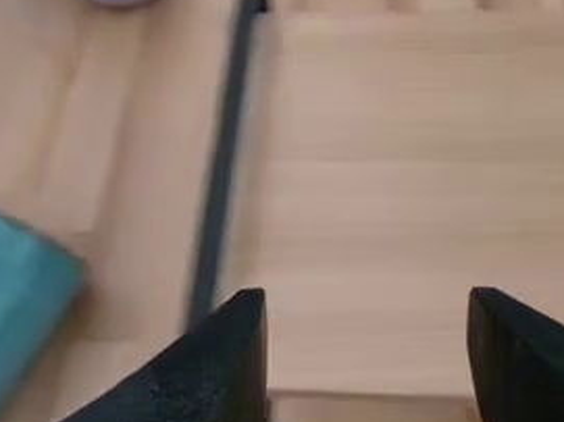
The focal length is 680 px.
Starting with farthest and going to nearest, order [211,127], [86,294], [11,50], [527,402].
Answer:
[11,50] > [211,127] > [86,294] > [527,402]

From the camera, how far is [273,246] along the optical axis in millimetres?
287

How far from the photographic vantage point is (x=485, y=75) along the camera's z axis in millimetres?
320

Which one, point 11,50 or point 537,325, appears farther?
point 11,50

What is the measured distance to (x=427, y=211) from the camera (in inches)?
11.33

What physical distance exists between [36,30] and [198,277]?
1.356 feet

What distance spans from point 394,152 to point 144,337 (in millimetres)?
215

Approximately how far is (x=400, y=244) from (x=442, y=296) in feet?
0.092

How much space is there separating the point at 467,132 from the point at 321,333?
0.380ft

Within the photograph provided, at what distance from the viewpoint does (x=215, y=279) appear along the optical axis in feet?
0.837

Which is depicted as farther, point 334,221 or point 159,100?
point 159,100

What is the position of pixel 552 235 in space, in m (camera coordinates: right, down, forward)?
(0.113, 0.010, 0.276)

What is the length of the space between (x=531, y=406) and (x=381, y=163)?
0.740ft

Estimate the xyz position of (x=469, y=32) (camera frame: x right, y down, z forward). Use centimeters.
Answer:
(9.5, -9.0, 33.5)

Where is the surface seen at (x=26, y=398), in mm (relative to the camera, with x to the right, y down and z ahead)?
(-156, 114, 422)

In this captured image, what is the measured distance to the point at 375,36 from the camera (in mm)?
340

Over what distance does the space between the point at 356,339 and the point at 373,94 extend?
122 mm

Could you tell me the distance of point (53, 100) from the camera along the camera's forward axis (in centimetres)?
53.9

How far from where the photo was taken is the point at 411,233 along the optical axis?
0.931ft

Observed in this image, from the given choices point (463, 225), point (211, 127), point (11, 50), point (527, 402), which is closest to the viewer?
point (527, 402)

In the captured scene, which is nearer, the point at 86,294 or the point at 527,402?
the point at 527,402

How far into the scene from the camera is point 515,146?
29.9cm

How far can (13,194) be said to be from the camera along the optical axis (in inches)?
19.60
